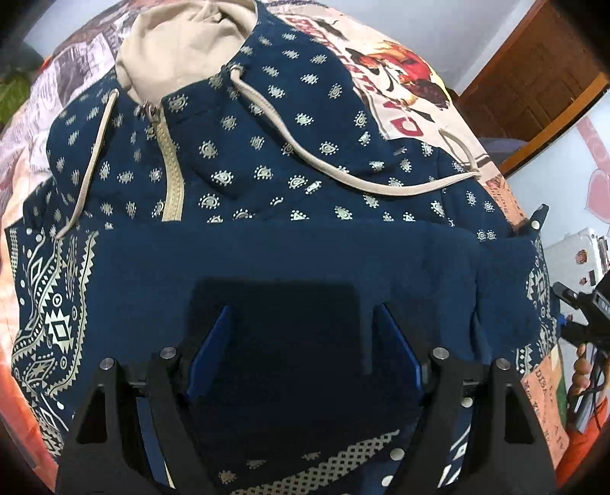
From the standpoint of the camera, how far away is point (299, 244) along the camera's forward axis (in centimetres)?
11.4

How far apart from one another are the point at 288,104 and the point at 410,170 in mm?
95

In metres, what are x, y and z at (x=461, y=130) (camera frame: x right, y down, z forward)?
(0.189, -0.140, 0.212)

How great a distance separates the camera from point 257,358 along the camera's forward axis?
9.7 cm

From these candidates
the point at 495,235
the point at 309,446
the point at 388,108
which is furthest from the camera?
the point at 388,108

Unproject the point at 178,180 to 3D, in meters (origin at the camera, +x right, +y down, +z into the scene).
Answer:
(-0.078, -0.040, 0.124)

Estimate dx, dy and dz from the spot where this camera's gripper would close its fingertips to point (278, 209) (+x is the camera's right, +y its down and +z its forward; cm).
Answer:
(-1.5, -5.5, 0.1)

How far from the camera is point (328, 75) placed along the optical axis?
0.449 ft

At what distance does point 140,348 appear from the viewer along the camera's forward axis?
0.298ft

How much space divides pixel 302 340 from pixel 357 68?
0.27 meters

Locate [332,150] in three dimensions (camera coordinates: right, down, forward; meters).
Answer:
(0.017, -0.060, 0.139)

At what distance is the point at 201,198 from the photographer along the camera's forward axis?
126 mm

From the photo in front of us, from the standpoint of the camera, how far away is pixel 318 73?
0.14m

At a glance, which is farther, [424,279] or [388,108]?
[388,108]

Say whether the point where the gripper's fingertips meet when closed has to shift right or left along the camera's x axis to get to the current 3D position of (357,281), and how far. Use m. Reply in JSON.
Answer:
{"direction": "right", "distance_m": 0.025}

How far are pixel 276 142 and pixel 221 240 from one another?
0.07 meters

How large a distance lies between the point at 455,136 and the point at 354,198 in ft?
0.50

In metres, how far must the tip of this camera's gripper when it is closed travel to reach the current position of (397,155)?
0.12

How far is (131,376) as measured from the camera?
0.06 metres

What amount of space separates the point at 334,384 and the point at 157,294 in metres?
0.10

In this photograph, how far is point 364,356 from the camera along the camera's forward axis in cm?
10.0

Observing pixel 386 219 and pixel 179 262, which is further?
pixel 386 219

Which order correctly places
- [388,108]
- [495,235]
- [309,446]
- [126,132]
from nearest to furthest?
[309,446] → [126,132] → [495,235] → [388,108]

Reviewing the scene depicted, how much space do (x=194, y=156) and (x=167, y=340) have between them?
9.9 centimetres

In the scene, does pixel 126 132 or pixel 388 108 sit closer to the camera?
pixel 126 132

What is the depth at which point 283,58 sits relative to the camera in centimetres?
13.1

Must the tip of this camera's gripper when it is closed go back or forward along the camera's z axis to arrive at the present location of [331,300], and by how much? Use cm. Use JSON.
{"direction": "back", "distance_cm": 2.3}
